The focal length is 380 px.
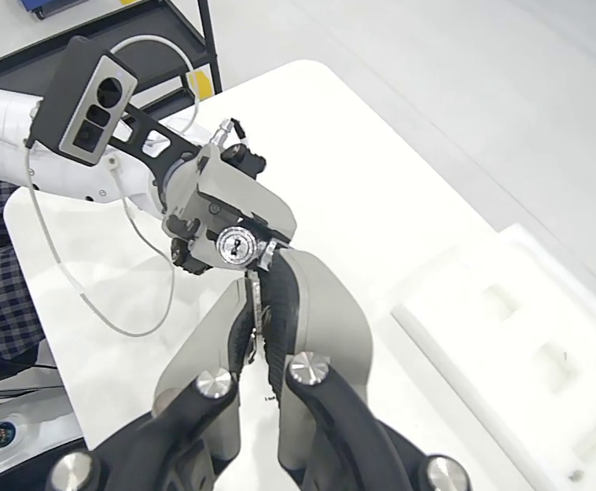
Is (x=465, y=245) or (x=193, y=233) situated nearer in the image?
(x=193, y=233)

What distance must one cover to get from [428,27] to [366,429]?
6.893 feet

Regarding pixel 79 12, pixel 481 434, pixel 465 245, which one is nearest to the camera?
pixel 481 434

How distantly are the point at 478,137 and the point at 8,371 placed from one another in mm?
1592

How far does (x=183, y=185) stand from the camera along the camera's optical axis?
0.878 feet

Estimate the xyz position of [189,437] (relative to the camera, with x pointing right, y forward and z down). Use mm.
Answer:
(-22, 71, 39)

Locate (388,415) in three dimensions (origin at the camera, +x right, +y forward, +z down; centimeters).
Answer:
(10.3, 42.6, 19.7)

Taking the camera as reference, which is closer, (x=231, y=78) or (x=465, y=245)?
(x=465, y=245)

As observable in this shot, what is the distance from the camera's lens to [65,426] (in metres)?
0.624

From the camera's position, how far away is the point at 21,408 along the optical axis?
2.095ft

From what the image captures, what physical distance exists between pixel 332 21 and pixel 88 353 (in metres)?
1.856

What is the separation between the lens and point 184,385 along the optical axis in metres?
0.085

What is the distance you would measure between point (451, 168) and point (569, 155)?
463 mm

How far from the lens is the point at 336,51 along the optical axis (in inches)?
67.13

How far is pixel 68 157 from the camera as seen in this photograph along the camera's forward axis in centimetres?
22.5

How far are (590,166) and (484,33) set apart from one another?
809 millimetres

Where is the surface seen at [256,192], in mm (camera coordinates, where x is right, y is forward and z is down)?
(-23, 203, -28)

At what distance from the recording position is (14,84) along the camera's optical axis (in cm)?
102.2

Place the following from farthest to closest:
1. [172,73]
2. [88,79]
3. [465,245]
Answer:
1. [172,73]
2. [465,245]
3. [88,79]

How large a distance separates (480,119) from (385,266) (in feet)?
4.135

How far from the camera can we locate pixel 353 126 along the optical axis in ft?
2.102

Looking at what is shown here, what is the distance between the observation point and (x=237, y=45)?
172.1 centimetres

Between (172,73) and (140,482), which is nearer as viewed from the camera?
(140,482)
